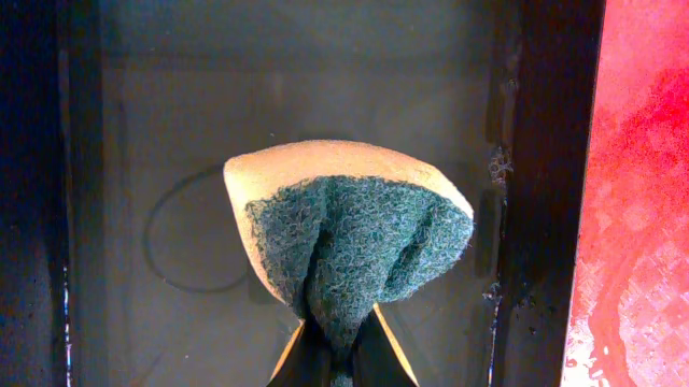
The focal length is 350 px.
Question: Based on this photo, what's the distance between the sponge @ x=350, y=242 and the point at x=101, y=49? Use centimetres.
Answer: 12.5 centimetres

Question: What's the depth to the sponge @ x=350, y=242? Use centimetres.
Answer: 7.5 centimetres

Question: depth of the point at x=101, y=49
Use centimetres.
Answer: 12.9 centimetres

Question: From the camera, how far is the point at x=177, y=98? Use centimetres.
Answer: 13.4 centimetres

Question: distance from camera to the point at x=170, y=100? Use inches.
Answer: 5.3 inches

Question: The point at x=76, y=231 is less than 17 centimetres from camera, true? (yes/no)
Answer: Yes

